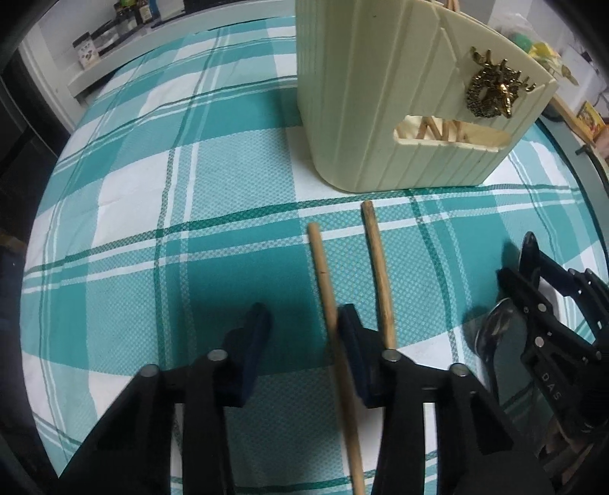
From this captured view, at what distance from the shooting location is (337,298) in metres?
0.126

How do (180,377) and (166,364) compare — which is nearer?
(180,377)

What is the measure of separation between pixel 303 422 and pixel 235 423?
0.124ft

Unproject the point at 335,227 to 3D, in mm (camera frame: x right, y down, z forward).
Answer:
(20, -15, 140)

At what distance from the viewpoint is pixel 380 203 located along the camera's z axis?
0.145m

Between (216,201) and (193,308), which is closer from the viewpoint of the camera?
(193,308)

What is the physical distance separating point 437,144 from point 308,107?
0.286 feet

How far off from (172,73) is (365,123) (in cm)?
33.5

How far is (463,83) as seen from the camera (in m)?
0.064

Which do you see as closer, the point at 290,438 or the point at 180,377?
the point at 180,377

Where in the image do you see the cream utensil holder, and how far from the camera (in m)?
[361, 95], 0.081 m

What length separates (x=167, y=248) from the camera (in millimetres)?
136

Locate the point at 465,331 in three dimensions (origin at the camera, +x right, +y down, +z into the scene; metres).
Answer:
(0.102, 0.049, 0.115)

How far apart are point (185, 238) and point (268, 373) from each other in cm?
9.6

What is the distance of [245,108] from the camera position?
0.605 ft

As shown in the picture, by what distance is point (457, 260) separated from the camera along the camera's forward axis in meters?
0.131

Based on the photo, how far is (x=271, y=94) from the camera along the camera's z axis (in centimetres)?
19.3

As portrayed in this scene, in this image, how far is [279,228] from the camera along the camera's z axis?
0.140 metres
